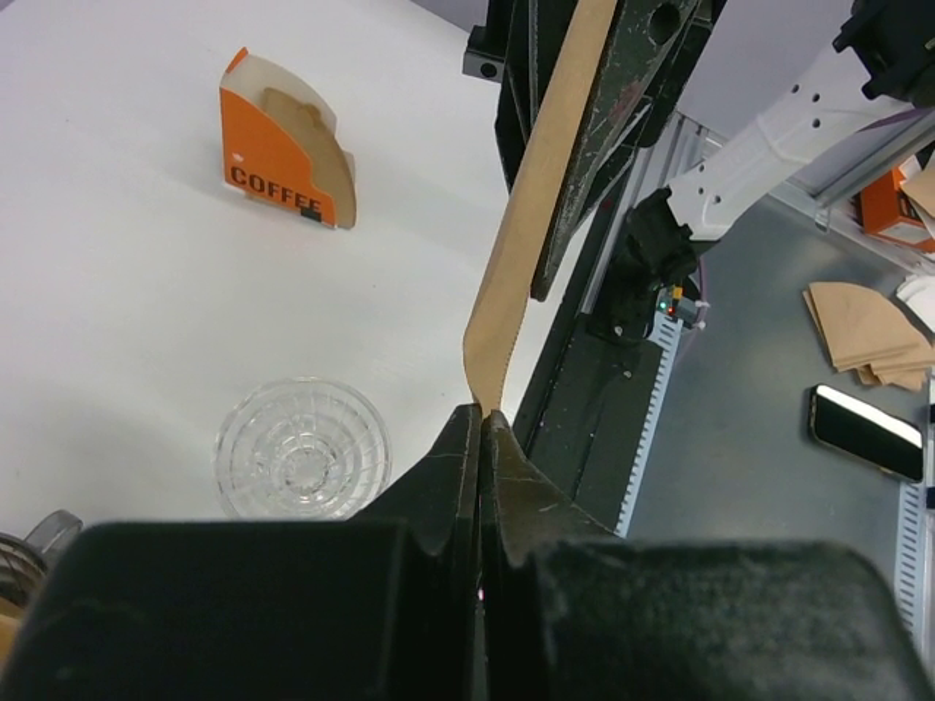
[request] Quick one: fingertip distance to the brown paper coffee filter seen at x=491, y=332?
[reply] 0.024 m
